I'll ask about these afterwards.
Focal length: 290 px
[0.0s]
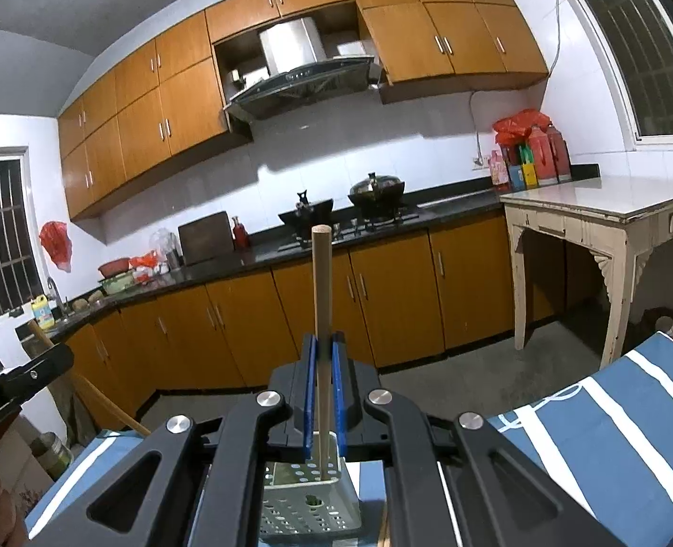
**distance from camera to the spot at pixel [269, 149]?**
1.8 metres

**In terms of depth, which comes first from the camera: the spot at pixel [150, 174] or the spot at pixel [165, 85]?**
the spot at pixel [165, 85]

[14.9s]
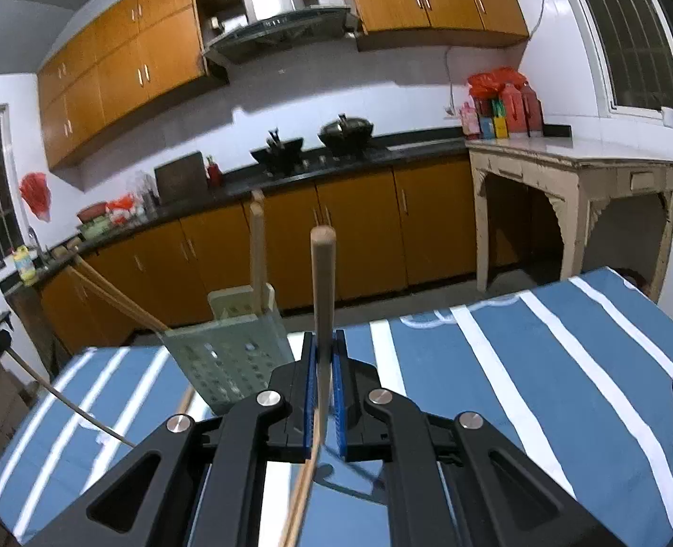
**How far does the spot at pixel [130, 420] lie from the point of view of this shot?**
0.3 metres

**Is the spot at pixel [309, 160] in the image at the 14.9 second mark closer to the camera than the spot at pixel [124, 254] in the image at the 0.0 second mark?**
yes

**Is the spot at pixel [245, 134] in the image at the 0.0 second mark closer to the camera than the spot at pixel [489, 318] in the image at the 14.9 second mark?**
no

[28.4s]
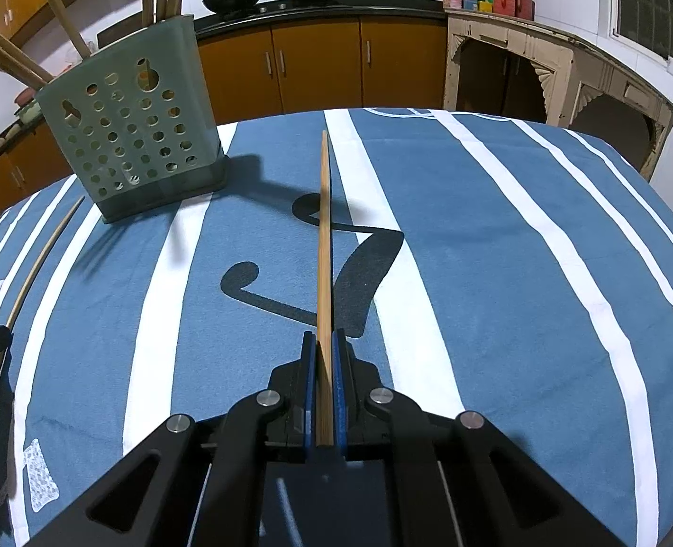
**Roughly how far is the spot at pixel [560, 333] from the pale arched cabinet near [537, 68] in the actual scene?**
0.9 metres

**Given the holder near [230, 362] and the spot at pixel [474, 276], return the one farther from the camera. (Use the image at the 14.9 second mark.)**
the spot at pixel [474, 276]

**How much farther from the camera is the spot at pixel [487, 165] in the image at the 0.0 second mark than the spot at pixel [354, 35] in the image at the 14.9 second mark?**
0.3 metres

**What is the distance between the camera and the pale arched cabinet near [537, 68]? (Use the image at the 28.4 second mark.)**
0.5 metres

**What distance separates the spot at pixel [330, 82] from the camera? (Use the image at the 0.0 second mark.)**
1.4 metres

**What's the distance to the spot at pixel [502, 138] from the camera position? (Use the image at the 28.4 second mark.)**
0.3 metres

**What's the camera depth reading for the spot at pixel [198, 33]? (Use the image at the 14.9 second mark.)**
1.1 metres

